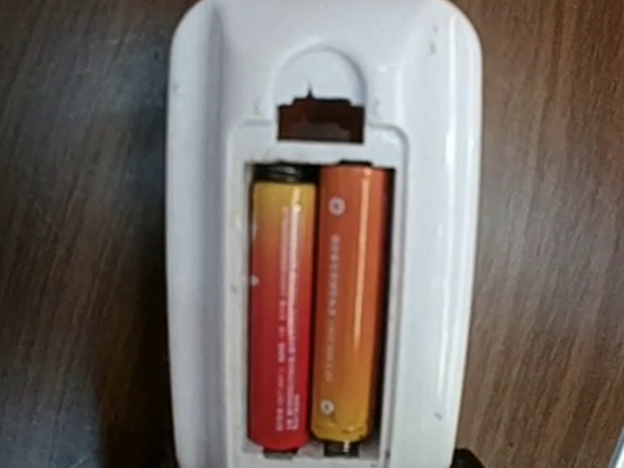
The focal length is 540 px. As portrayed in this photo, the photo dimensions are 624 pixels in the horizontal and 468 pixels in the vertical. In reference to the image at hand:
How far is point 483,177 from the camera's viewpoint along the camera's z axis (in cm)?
11.3

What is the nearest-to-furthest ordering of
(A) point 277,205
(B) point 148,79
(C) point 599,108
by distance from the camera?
1. (A) point 277,205
2. (B) point 148,79
3. (C) point 599,108

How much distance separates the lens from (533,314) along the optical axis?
4.64 inches

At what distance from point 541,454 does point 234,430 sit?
0.084 meters

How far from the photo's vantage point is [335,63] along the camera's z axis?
0.245 ft

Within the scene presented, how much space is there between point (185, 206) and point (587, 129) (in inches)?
3.83

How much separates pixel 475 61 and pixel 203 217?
0.047 meters

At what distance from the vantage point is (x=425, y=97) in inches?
2.94

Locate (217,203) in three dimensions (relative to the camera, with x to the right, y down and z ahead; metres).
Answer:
(-0.014, -0.004, 0.078)

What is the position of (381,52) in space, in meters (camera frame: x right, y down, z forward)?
(0.010, -0.026, 0.074)

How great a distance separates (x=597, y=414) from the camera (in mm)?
125

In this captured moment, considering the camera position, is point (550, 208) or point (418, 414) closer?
point (418, 414)

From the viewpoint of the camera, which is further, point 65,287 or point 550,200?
point 550,200

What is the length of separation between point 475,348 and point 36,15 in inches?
4.58

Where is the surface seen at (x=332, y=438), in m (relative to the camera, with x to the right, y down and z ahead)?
(0.003, 0.032, 0.081)

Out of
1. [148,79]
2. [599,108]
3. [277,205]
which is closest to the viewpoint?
[277,205]

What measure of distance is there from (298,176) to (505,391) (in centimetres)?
7.6

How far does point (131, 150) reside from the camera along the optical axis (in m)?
0.098

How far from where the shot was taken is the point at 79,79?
9.5 centimetres

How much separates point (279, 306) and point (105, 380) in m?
0.045

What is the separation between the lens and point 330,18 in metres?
0.074

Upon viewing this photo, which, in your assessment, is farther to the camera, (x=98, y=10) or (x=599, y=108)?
(x=599, y=108)

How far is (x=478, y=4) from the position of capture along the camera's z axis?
0.365ft
